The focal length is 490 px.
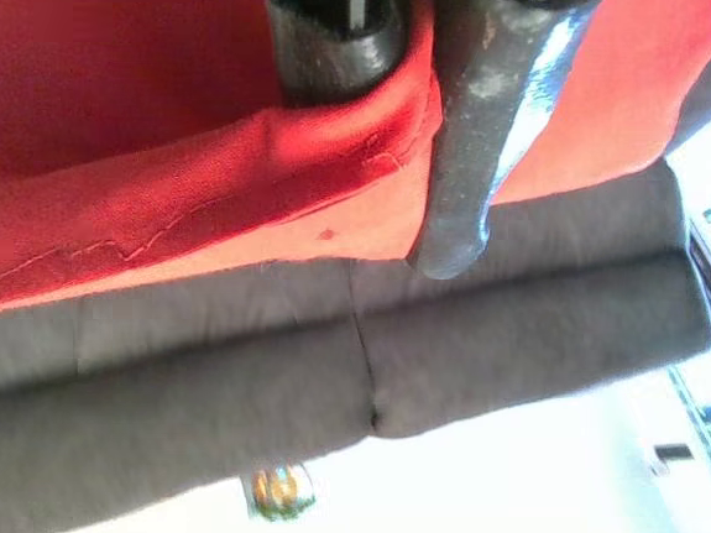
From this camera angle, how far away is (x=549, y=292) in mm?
858

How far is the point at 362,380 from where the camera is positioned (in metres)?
0.78

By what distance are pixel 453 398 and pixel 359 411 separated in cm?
15.5

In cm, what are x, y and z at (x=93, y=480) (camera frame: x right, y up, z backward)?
(-35.4, -28.9, -65.0)

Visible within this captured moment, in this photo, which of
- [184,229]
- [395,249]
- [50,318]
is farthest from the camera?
[50,318]

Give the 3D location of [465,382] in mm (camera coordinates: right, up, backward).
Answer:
(179, -190, -796)

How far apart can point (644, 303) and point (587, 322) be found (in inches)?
4.91

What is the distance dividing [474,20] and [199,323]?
0.74 metres

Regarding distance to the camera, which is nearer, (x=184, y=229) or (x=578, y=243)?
(x=184, y=229)

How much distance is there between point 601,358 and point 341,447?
1.571ft

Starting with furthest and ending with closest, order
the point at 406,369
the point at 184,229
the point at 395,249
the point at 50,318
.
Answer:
the point at 406,369 > the point at 50,318 > the point at 395,249 > the point at 184,229

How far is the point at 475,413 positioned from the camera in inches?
32.39

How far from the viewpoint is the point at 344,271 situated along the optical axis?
818 millimetres

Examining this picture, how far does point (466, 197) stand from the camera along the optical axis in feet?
0.22

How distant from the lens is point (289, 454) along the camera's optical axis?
0.74m

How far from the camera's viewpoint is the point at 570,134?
0.327ft

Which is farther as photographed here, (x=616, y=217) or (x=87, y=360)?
(x=616, y=217)

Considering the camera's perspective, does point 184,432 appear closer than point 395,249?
No

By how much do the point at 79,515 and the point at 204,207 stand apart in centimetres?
77.3

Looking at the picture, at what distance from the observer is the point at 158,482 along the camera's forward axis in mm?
678

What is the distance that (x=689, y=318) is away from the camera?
90.3 centimetres

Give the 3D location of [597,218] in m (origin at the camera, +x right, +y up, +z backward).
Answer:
(0.444, 0.088, -0.889)

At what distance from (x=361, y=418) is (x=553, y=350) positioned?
1.139 feet
